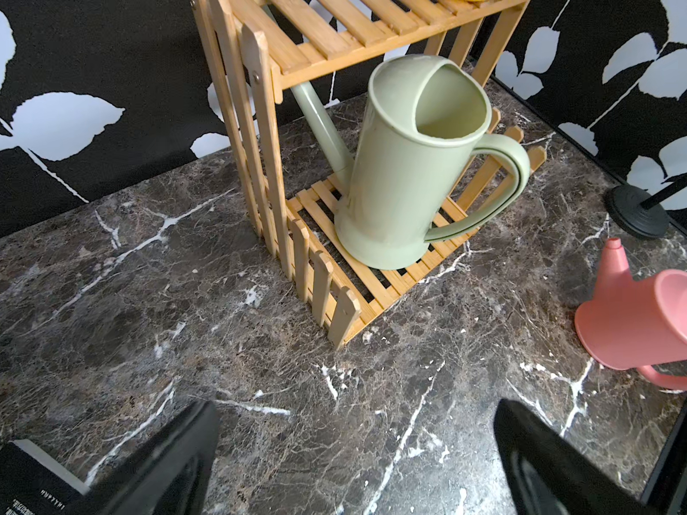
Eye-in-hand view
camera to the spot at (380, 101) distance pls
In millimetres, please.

242 millimetres

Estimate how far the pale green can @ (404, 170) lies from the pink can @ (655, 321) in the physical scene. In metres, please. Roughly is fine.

0.34 metres

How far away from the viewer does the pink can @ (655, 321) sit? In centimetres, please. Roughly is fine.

32 centimetres

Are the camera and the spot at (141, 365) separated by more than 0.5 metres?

Nope

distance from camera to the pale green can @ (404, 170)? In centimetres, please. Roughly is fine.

26 centimetres

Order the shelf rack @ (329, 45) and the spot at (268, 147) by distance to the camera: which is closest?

The shelf rack @ (329, 45)

